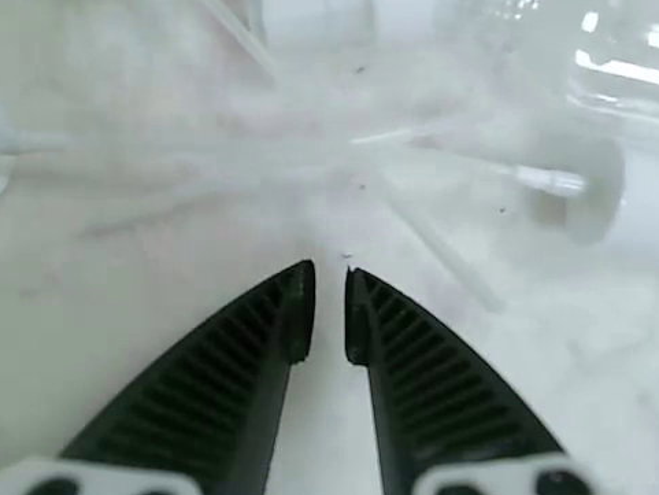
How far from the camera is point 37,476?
3.03 inches

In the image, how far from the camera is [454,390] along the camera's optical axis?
9.9 cm

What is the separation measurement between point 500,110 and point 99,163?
98 millimetres

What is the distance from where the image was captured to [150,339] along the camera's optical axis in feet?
0.48

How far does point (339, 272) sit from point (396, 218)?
0.02 m

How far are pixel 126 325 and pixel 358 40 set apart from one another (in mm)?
86

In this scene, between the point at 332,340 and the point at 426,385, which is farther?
the point at 332,340

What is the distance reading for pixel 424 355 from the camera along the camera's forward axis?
108 mm

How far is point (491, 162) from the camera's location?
0.15 metres

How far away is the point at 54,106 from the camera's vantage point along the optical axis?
0.15 meters

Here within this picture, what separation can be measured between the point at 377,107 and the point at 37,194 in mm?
82

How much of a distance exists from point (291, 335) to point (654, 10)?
0.12 metres

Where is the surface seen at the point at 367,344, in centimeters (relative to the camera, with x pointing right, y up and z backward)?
(0.8, -1.9, -12.1)

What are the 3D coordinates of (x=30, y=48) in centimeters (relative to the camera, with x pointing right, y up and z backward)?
(-7.1, 4.7, -14.9)

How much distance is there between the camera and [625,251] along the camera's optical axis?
0.14m

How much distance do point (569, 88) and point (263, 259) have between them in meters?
0.09

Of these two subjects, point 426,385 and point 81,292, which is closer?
point 426,385

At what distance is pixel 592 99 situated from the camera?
0.15 metres

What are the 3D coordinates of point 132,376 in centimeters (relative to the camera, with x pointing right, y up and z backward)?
(-4.5, -2.9, -14.7)

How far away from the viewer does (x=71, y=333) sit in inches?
5.70
